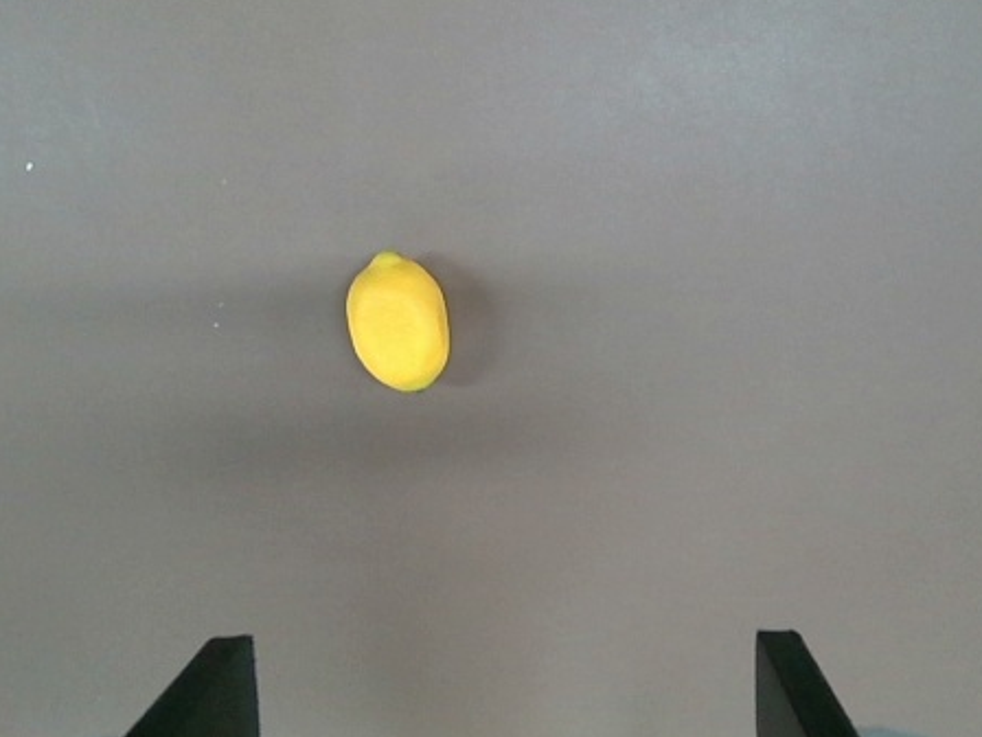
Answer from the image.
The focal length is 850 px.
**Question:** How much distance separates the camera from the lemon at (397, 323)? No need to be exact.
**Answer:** The depth is 52 cm.

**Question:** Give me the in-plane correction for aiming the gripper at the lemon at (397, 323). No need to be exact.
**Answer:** Shift 9 cm to the left and 3 cm up.

